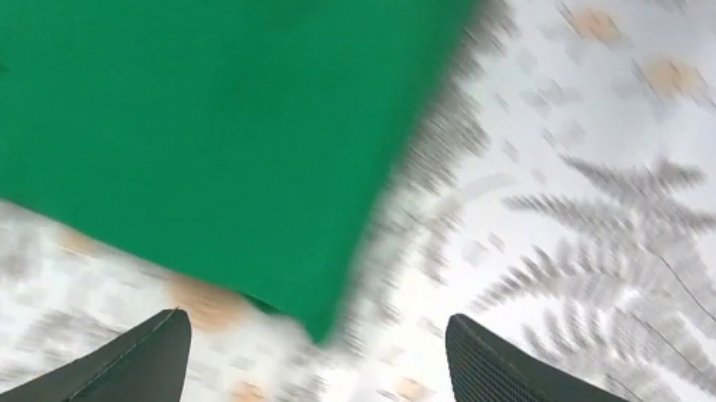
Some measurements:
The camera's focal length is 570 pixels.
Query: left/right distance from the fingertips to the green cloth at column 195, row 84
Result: Left 0.055 metres
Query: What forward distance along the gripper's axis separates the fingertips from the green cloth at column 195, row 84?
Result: Around 0.142 metres
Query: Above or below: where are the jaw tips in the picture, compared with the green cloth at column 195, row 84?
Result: Below
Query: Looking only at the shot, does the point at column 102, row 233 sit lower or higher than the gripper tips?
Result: Higher
